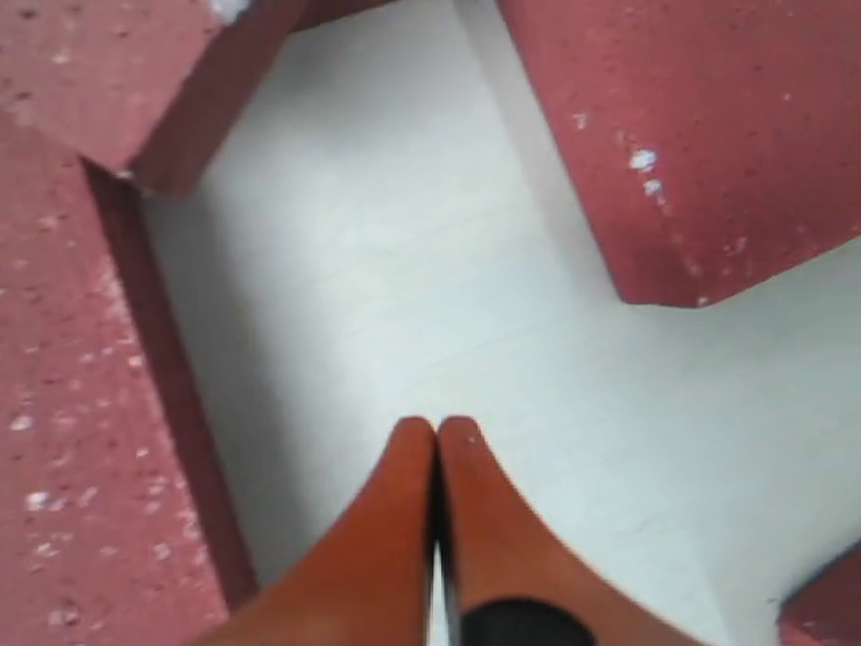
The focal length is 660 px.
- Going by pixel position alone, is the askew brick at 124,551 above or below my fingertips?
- In the picture, the askew brick at 124,551 is below the fingertips.
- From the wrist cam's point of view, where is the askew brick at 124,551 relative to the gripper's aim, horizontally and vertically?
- Needs 7 cm left and 4 cm down to point at the askew brick at 124,551.
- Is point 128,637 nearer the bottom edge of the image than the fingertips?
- Yes.
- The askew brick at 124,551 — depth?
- 16 cm from the camera.
